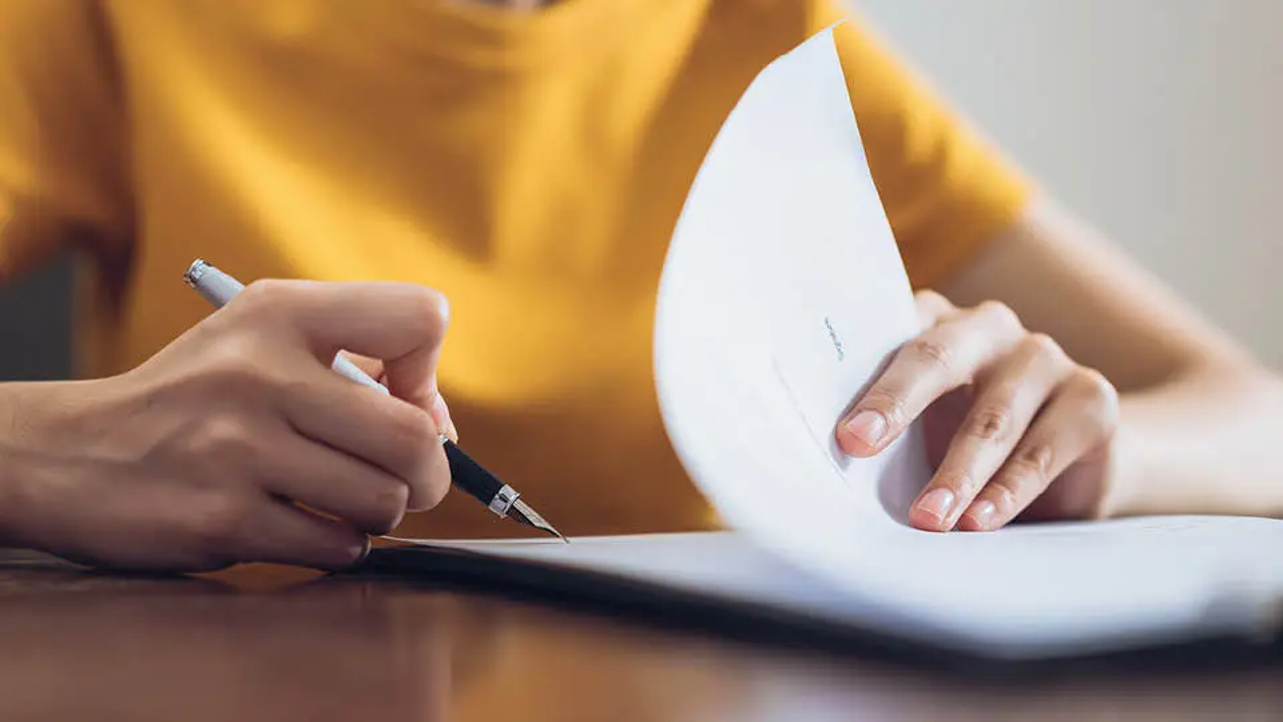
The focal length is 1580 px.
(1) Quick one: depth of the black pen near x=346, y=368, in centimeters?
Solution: About 42.6 centimetres from the camera.
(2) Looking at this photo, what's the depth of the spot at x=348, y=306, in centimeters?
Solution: 40.8 centimetres, roughly.
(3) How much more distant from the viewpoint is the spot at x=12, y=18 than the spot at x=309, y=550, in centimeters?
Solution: About 20.6 centimetres further away.
